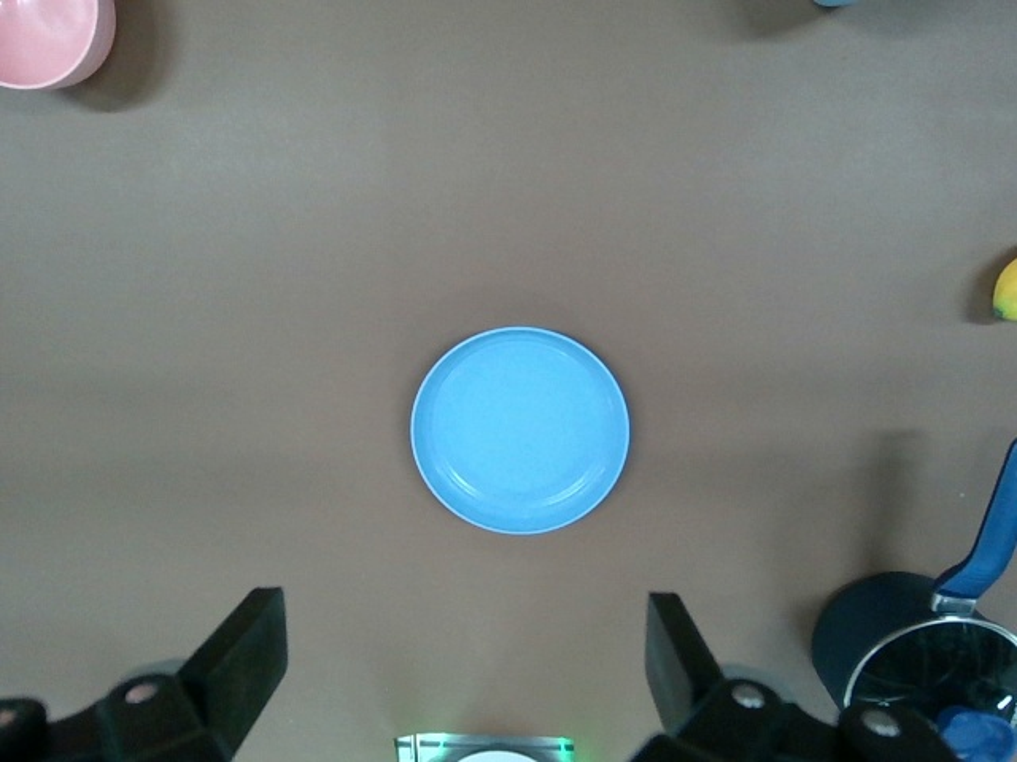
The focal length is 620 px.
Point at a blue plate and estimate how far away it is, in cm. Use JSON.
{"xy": [520, 431], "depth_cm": 58.2}
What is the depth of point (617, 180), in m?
0.527
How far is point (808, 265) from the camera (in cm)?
54.0
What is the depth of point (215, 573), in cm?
63.7
